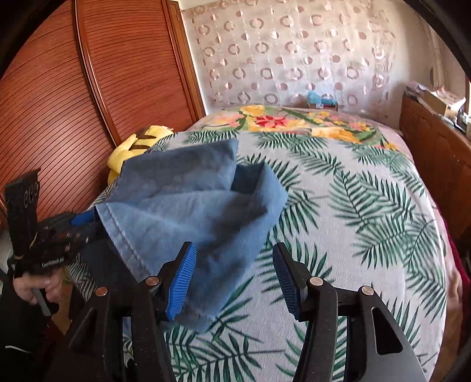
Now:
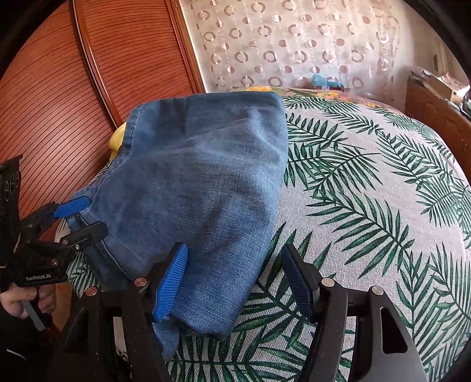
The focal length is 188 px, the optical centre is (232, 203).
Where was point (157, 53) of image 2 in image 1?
[155, 72]
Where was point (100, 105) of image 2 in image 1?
[100, 123]
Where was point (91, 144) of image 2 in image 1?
[92, 159]
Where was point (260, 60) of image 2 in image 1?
[257, 76]
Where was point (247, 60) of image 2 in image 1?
[244, 77]
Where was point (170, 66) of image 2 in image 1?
[168, 85]
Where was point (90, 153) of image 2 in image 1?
[91, 167]
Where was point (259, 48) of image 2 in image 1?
[256, 64]
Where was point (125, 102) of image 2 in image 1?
[124, 120]
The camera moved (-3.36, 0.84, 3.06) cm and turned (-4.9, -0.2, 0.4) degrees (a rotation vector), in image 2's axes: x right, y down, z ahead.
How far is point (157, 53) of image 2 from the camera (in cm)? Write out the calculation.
Same point in image 1: (155, 72)
Lens distortion: too large to triangulate
Depth ≈ 80.1 cm
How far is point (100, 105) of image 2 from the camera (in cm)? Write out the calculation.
Same point in image 1: (100, 123)
Lens distortion: too large to triangulate
Depth ≈ 60.0 cm
